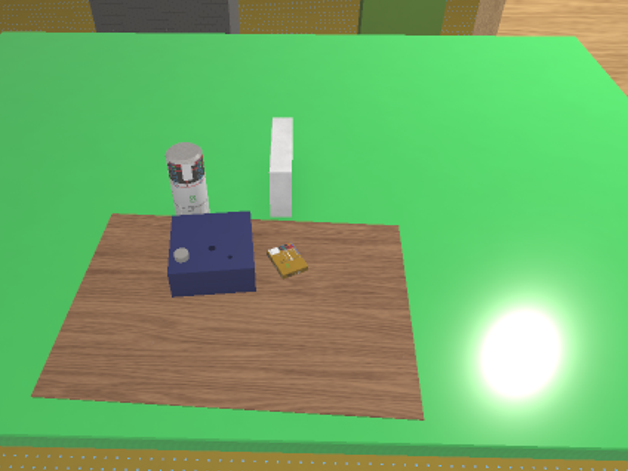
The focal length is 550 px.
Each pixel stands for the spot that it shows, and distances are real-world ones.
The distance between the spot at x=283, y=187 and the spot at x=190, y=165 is 151 mm.
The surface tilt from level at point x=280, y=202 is 90°.
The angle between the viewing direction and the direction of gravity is 47°.
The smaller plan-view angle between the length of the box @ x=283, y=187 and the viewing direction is 3°.
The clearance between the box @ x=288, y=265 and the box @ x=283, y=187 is 69 mm.
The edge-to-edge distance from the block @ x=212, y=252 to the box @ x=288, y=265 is 20 mm.
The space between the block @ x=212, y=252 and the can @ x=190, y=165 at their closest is 14 mm.
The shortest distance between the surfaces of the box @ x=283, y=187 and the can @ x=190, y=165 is 97 mm.
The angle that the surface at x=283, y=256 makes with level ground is 1°.
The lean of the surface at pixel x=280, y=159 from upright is 90°.
